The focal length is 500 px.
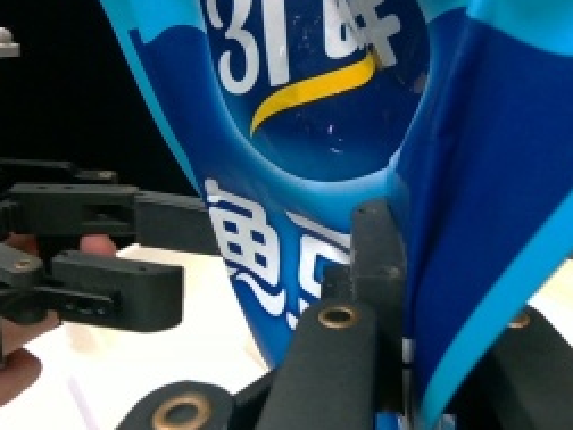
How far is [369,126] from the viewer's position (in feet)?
0.344

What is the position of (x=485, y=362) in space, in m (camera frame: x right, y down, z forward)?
(0.026, 0.019, 0.062)

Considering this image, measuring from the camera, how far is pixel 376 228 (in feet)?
0.305

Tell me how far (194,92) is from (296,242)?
50 mm

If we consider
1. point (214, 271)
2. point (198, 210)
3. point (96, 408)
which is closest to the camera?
point (198, 210)

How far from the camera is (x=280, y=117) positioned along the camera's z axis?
120 millimetres

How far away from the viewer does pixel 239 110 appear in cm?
12.6

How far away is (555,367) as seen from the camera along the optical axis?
0.187ft

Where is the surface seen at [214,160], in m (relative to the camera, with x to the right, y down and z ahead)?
(-0.019, -0.015, 0.141)

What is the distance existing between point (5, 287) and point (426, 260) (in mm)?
136

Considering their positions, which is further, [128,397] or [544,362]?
[128,397]

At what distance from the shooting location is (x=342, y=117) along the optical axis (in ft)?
0.356

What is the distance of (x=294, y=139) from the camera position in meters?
0.121

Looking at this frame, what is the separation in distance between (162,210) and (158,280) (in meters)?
0.055

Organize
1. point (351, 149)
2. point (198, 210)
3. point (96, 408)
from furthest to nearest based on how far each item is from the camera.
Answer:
point (96, 408), point (198, 210), point (351, 149)

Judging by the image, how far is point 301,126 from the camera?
0.117 meters

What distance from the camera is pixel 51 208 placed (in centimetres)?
21.0

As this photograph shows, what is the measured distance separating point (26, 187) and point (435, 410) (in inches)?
7.69

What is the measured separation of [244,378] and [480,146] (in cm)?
38.8

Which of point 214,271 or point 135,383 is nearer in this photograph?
point 135,383

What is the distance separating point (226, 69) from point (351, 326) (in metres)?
0.084

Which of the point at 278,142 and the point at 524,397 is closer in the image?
the point at 524,397

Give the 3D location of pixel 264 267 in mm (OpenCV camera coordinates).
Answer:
(-6, 16, 154)
